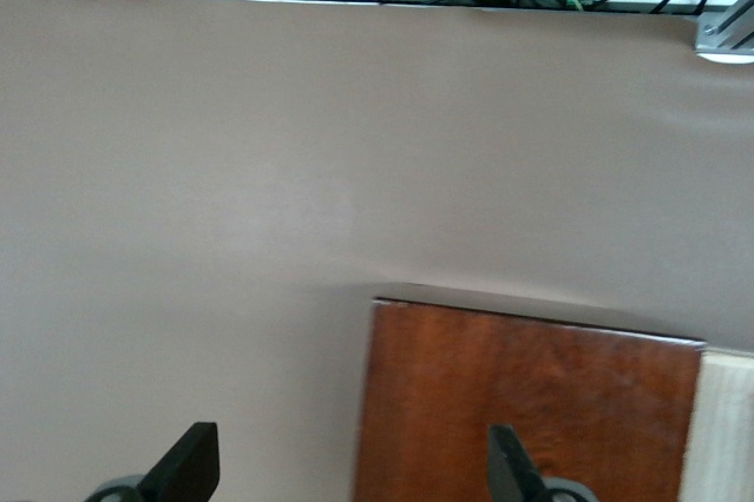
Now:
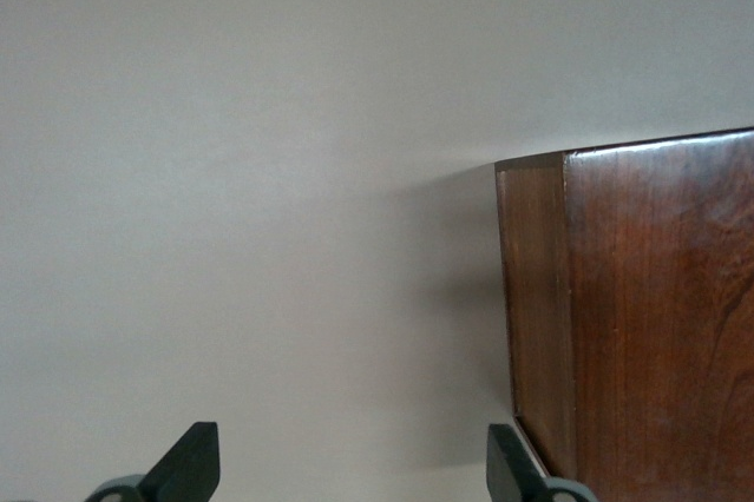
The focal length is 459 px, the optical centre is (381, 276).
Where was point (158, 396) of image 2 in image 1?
[72, 406]
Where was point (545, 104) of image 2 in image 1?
[462, 239]
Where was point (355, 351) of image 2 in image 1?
[243, 419]
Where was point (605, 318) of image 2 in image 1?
[389, 464]
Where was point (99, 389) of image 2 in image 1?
[29, 385]
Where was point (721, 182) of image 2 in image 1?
[520, 365]
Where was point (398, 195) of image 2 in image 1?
[312, 288]
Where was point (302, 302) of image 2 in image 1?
[209, 360]
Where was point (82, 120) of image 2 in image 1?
[81, 163]
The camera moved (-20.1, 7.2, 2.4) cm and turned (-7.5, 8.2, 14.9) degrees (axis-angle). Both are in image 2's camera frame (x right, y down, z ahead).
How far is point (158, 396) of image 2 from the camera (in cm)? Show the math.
Match in image 1: (72, 406)
Lens distortion: small
Without the rotation = (72, 406) rotated by (7.5, -8.2, -14.9) degrees = (24, 442)
Disparity in x = 24 − 158 = -134 px
Pixels from centre = 24 − 381 = -357 px
Depth = (focal length × move right − pixels from centre × move ahead) / disparity = (459 × (-20.1) − (-357) × 2.4) / (-134) = (-9225.9 − (-856.8)) / (-134) = -8369.1 / (-134) = 62.5 cm
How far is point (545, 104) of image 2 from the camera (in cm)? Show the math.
Match in image 1: (462, 239)
Lens distortion: small
Without the rotation = (462, 239) rotated by (7.5, -8.2, -14.9) degrees = (377, 168)
Disparity in x = 377 − 545 = -168 px
Pixels from centre = 377 − 381 = -4 px
Depth = (focal length × move right − pixels from centre × move ahead) / disparity = (459 × (-20.1) − (-4) × 2.4) / (-168) = (-9225.9 − (-9.6)) / (-168) = -9216.3 / (-168) = 54.9 cm
